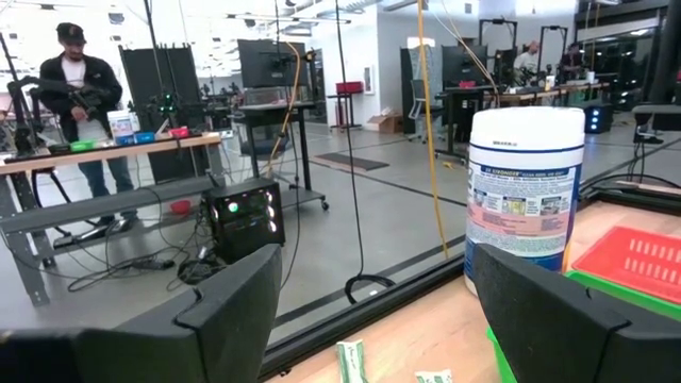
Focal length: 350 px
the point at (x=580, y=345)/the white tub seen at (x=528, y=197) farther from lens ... The white tub seen at (x=528, y=197).
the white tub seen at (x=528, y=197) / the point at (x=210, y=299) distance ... 0.32 meters.
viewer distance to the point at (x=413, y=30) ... 5.23 meters.
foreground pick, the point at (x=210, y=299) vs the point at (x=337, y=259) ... The point at (x=210, y=299).
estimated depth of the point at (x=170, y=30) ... 3.86 meters.
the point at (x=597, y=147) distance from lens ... 3.51 meters.
